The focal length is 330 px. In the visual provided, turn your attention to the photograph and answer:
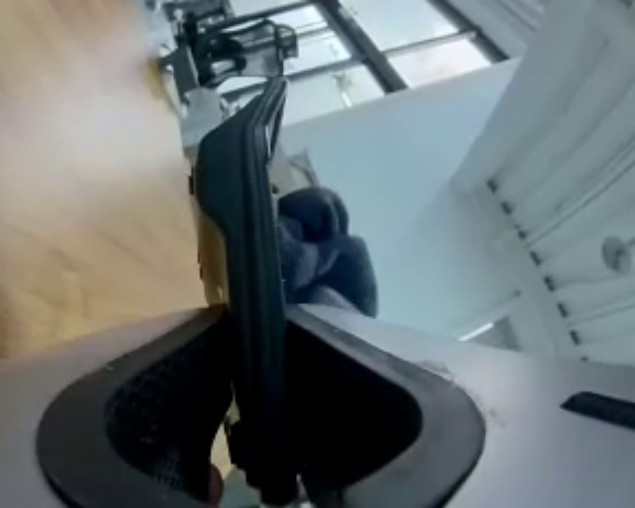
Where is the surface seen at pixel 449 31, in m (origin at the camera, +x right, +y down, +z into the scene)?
(2.066, -3.011, 4.047)

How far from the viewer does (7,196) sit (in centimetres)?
16.3

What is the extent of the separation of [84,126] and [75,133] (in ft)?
0.090

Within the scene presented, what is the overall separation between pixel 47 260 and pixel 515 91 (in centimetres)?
250.6

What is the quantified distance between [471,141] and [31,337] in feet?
11.906

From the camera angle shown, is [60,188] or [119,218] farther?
[119,218]

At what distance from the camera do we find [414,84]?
3709mm

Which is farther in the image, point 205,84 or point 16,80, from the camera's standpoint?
point 205,84

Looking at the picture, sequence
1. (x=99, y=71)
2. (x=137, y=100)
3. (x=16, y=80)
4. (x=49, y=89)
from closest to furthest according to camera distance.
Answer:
(x=16, y=80), (x=49, y=89), (x=99, y=71), (x=137, y=100)

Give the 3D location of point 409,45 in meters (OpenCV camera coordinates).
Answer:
(1.356, -2.665, 3.865)

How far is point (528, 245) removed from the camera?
2.766 m

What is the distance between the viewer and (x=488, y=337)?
290.8 cm

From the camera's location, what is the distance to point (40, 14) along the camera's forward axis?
0.196m

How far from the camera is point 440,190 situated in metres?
3.016

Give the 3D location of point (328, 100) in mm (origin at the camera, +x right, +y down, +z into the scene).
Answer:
(179, -1775, 3647)

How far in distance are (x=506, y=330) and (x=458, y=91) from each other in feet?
7.949

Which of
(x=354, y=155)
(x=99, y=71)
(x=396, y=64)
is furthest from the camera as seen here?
(x=396, y=64)

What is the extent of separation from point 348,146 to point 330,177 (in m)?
0.384

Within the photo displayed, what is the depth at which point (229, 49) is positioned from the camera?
6.171 ft

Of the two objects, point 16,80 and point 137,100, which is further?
point 137,100

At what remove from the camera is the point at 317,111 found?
141.62 inches

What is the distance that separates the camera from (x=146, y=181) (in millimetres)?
465

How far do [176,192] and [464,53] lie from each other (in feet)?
15.604
